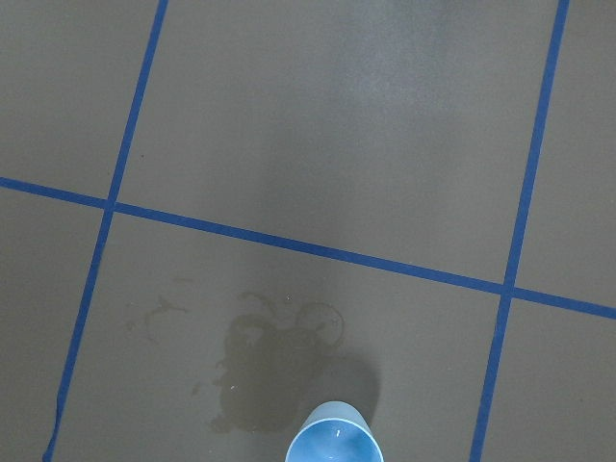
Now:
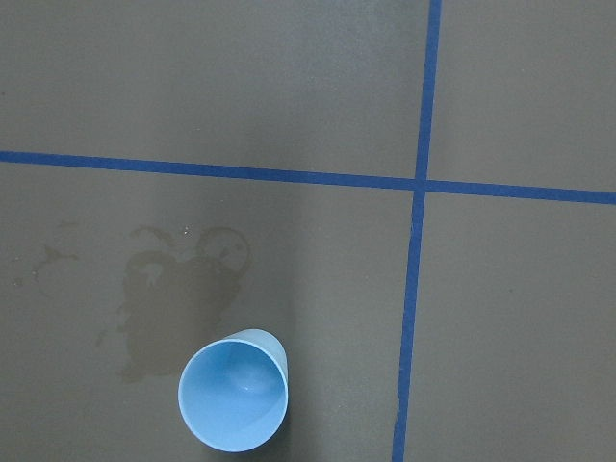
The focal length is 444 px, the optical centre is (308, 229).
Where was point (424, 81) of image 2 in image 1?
[522, 198]
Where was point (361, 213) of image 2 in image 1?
[450, 308]
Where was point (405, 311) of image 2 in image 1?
[481, 405]
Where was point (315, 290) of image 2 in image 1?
[399, 373]
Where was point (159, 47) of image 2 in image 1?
[288, 136]
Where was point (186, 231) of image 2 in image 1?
[289, 301]
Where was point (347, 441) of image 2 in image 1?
out of view
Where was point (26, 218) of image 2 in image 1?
[147, 268]
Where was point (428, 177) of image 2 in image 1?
[516, 284]
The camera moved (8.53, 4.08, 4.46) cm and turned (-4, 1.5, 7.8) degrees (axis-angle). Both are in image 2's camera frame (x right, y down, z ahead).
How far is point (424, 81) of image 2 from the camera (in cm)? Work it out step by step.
Match in image 1: (522, 198)
Lens distortion: small
With the camera's turn undone = (522, 198) rotated by (4, -1.5, -7.8) degrees = (502, 139)
Shift in x = 502 − 424 = 78 px
Pixels from centre = 502 − 308 = 194 px
Depth = (focal length × move right − pixels from centre × move ahead) ÷ shift = (444 × 8.53 − 194 × 4.46) ÷ 78 = (3787.32 − 865.24) ÷ 78 = 2922.08 ÷ 78 = 37.5 cm
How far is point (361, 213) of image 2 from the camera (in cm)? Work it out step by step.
Match in image 1: (450, 308)
Lens distortion: small
With the camera's turn undone = (450, 308) rotated by (4, -1.5, -7.8) degrees = (443, 257)
Shift in x = 443 − 361 = 82 px
Pixels from centre = 443 − 308 = 135 px
Depth = (focal length × move right − pixels from centre × move ahead) ÷ shift = (444 × 8.53 − 135 × 4.46) ÷ 82 = (3787.32 − 602.1) ÷ 82 = 3185.22 ÷ 82 = 38.8 cm
